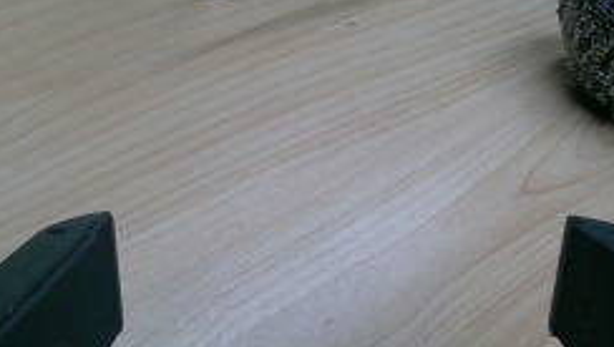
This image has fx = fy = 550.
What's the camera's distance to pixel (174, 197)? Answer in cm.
I'd say 16.8cm.
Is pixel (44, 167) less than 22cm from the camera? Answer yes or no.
yes
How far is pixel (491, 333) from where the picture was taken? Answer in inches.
The depth is 5.8in.
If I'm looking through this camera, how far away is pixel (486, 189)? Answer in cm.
Somewhere near 18.3cm.
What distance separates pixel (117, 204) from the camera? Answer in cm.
Roughly 16.4cm.
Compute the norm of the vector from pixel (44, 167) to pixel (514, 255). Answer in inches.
They're about 5.9in apart.
